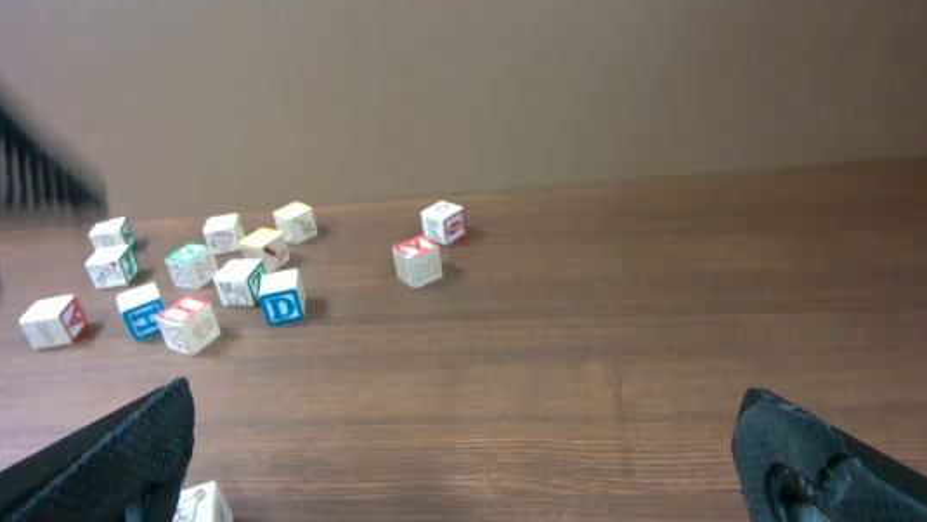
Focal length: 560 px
Q1. If the wooden cube at (51, 321) were pushed toward the right edge of the photo, would it get horizontally farther from the blue-marked cube at (283, 288)?
A1. no

Q2. Suppose the wooden cube at (51, 321) gets packed so it sits right over the blue-marked cube at (283, 288). In the photo, does the wooden cube at (51, 321) move left or right?
A2. right

